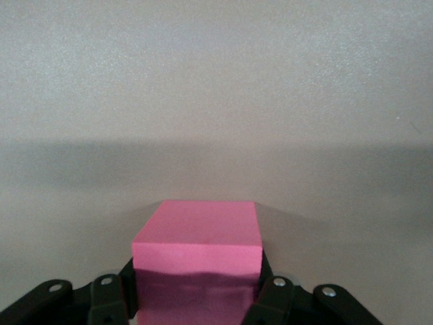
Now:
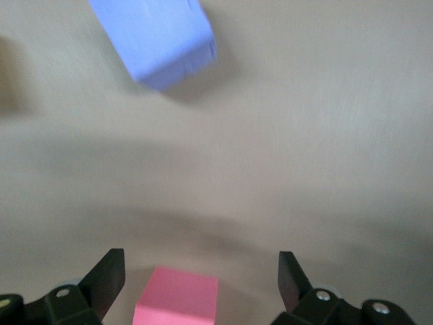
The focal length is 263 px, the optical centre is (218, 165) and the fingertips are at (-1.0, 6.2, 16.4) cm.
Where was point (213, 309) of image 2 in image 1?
[256, 234]
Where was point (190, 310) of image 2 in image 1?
[219, 238]
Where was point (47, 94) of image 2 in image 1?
out of view
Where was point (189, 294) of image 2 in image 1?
[213, 224]
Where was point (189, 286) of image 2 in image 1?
[212, 216]
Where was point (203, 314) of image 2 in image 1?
[242, 240]
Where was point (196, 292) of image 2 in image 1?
[224, 221]
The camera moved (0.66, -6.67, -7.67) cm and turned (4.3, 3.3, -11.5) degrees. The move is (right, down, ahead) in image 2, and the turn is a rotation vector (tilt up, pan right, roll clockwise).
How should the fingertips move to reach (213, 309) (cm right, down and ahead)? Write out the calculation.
Same point in image 1: (256, 234)
Lens distortion: small
Corrected for the turn = (256, 234) rotated by (-4.3, -3.3, 11.5) degrees = (225, 260)
Parallax in y = 260 − 309 = -49 px
Pixels from centre = 260 − 165 = 95 px
Depth = (focal length × move down − pixels from centre × move ahead) ÷ parallax = (263 × (-6.67) − 95 × (-7.67)) ÷ (-49) = (-1754.21 − (-728.65)) ÷ (-49) = -1025.56 ÷ (-49) = 20.9 cm
Right of the camera = (x − centre x) × depth ÷ focal length = (213 − 218) × 20.9 ÷ 263 = -0.4 cm
Down from the camera = (y − centre y) × depth ÷ focal length = (309 − 165) × 20.9 ÷ 263 = 11.4 cm
Offset = (right, down, depth) − fingertips = (-0.4, 11.4, 20.9) − (-1.0, 6.2, 16.4) = (0.6, 5.2, 4.5) cm
Is that point where the fingertips would close? no
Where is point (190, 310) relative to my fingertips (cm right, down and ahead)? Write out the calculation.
Same point in image 1: (219, 238)
Lens distortion: small
Corrected for the turn = (219, 238) rotated by (-4.3, -3.3, 11.5) degrees = (187, 257)
Parallax in y = 257 − 310 = -53 px
Pixels from centre = 257 − 165 = 92 px
Depth = (focal length × move down − pixels from centre × move ahead) ÷ parallax = (263 × (-6.67) − 92 × (-7.67)) ÷ (-53) = (-1754.21 − (-705.64)) ÷ (-53) = -1048.57 ÷ (-53) = 19.8 cm
Right of the camera = (x − centre x) × depth ÷ focal length = (190 − 218) × 19.8 ÷ 263 = -2.1 cm
Down from the camera = (y − centre y) × depth ÷ focal length = (310 − 165) × 19.8 ÷ 263 = 10.9 cm
Offset = (right, down, depth) − fingertips = (-2.1, 10.9, 19.8) − (-1.0, 6.2, 16.4) = (-1.1, 4.7, 3.4) cm
Is that point where the fingertips would close? no
